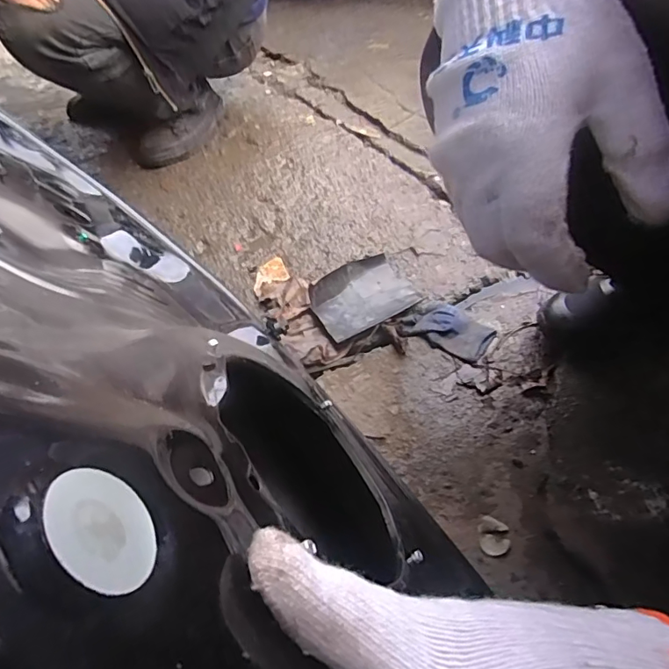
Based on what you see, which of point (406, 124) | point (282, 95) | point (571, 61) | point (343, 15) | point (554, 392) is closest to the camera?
point (571, 61)

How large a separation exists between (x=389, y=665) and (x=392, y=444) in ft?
1.338

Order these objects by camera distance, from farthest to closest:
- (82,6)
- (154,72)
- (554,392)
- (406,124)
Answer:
(406,124) → (154,72) → (82,6) → (554,392)

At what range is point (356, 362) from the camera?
0.629 meters

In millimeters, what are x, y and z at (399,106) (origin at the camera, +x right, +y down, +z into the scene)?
(135, -478, 1049)

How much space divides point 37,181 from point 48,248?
0.132 m

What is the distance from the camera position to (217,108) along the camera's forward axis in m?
1.062

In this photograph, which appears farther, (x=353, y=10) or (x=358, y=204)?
(x=353, y=10)

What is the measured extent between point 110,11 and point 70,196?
402 mm

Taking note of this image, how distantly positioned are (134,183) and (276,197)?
0.288 m

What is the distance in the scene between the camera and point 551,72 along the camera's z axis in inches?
8.22

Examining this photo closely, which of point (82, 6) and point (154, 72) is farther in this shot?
point (154, 72)

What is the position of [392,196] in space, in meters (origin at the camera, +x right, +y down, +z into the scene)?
(0.099, -0.238, 0.861)

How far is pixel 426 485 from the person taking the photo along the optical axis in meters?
0.503

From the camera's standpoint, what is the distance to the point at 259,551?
5.52 inches

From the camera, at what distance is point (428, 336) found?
63.7 centimetres

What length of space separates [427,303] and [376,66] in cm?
79.0

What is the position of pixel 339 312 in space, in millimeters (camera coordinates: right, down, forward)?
(6, -29, 665)

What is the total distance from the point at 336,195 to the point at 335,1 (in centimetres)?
103.8

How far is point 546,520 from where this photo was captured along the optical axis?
462 millimetres

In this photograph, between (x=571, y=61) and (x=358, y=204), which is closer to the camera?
(x=571, y=61)

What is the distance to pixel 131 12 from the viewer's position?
73.5 cm

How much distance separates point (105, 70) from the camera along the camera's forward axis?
0.753m
